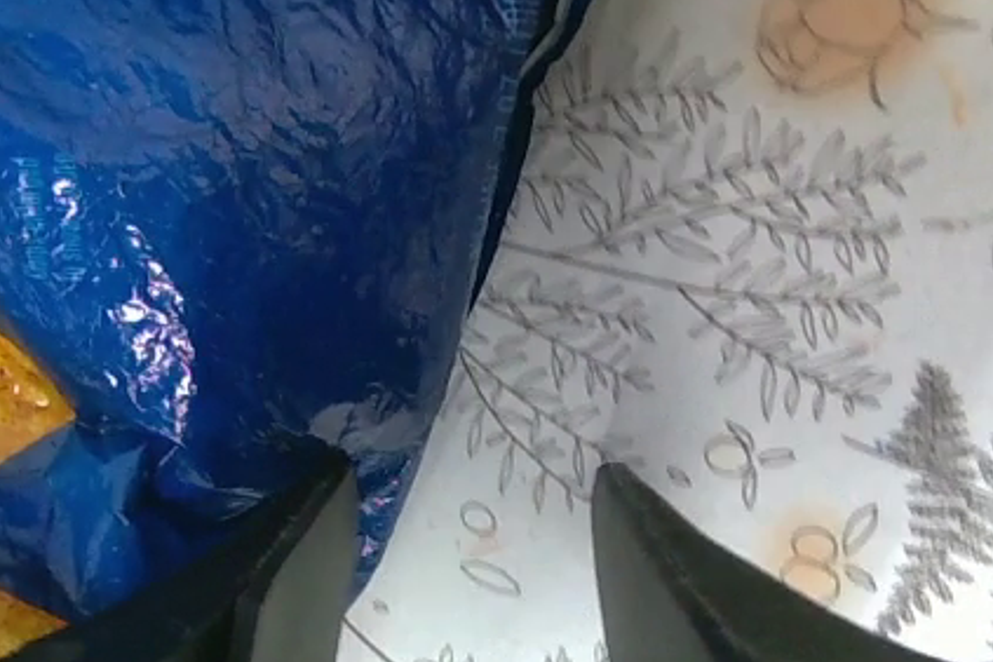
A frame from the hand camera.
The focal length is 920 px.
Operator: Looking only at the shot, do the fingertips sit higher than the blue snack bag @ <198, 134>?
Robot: no
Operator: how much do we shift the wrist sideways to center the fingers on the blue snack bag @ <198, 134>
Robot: left: 3.2cm
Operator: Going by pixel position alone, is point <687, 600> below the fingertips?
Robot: yes
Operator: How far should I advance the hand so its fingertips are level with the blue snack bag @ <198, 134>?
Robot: 1.2cm
